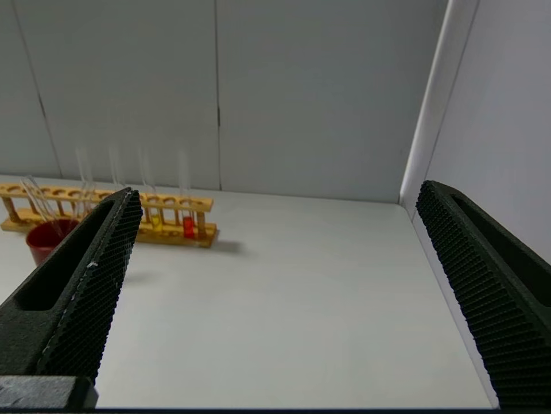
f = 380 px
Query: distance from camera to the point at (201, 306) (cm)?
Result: It's roughly 55.5 centimeters from the lens.
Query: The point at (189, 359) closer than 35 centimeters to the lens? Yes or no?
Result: no
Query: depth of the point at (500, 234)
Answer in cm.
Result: The camera is 10.1 centimeters from the point at (500, 234).
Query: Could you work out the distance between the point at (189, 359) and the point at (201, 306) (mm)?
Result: Estimated: 96 millimeters.
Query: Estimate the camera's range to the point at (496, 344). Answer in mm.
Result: 89 millimeters, roughly.
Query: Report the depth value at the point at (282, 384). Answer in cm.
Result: About 45.1 centimeters from the camera.
